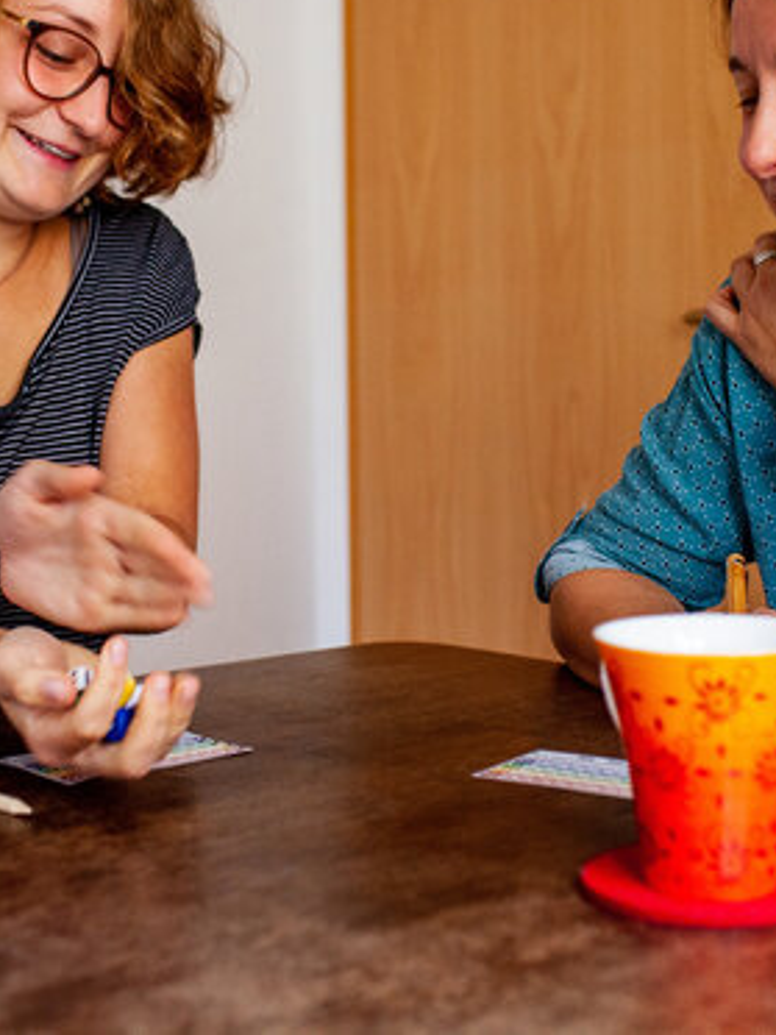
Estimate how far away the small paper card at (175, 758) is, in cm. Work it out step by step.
Edges: (24, 774), (246, 746)
True size ≈ 12.9 cm
Size in pixels = √((246 - 24)² + (774 - 746)²) = 224 px
Focal length ≈ 1590 px
Distance = focal length · true size / size in pixels = 1590 · 12.9 / 224 = 91.6 cm
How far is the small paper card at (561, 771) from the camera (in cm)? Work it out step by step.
Edges: (474, 772), (632, 790)
True size ≈ 8.6 cm
Size in pixels = √((632 - 474)² + (790 - 772)²) = 159 px
Distance = focal length · true size / size in pixels = 1590 · 8.6 / 159 = 86.0 cm
